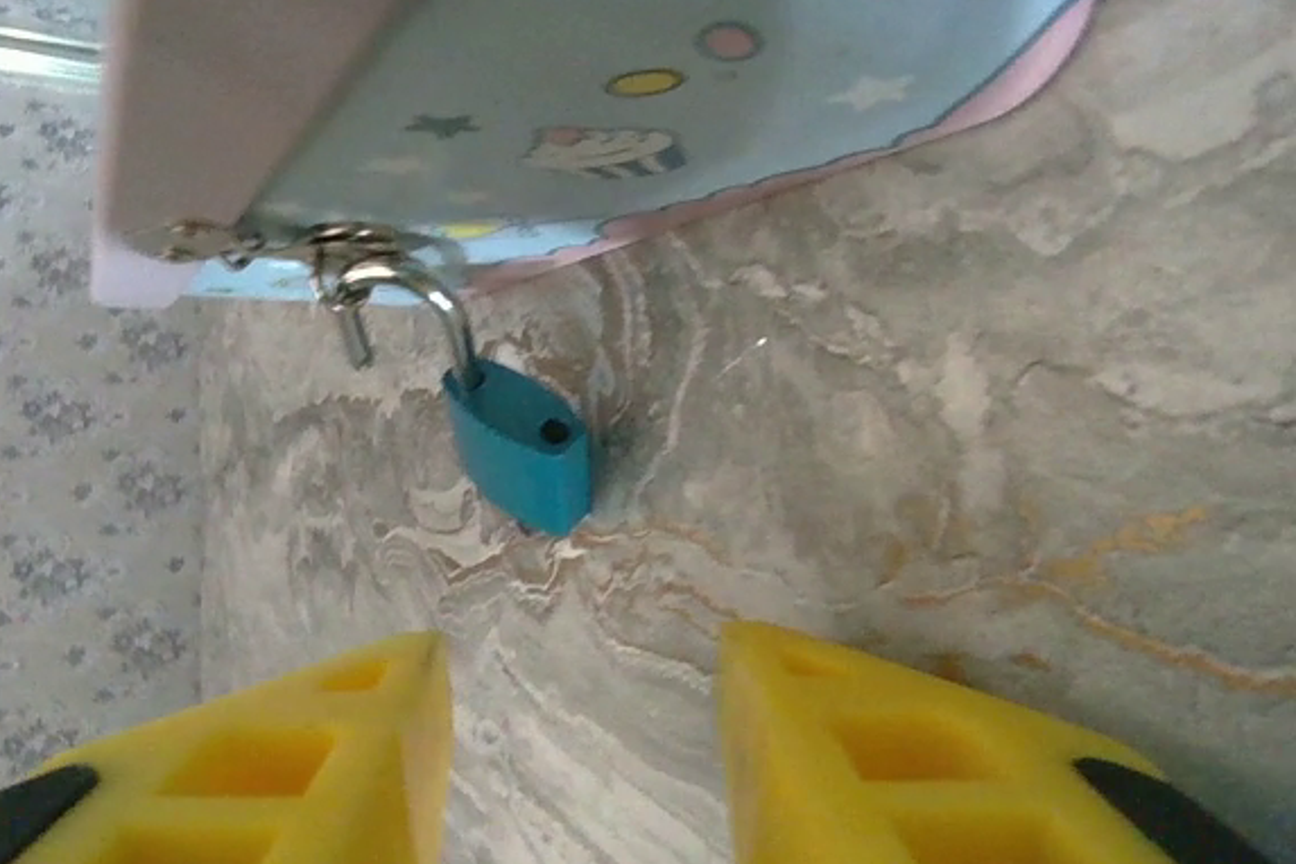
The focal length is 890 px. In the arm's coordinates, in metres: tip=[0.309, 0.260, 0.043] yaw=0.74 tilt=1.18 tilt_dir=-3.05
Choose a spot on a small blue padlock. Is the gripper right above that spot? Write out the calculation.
Small blue padlock: at (521, 444)
Going straight down, the gripper lands at: (790, 645)
Error right in the picture ≈ -0.034 m
Error up in the picture ≈ 0.026 m
Picture right, in the arm's axes = (cos(yaw), sin(yaw)) = (cos(0.74), sin(0.74)) = (0.738, 0.674)
Picture up, in the arm's axes = (-sin(yaw), cos(yaw)) = (-0.674, 0.738)
Move = error right × picture right + error up × picture up = -0.034 × (0.738, 0.674) + 0.026 × (-0.674, 0.738) = (-0.043, -0.004) m
Target = tip + move = (0.309, 0.260) + (-0.043, -0.004) = (0.266, 0.256) m
Distance to move = √((-0.043)² + (-0.004)²) = 0.043 m
Lined up (within 0.02 m)? 0.043 ≥ 0.02, so no
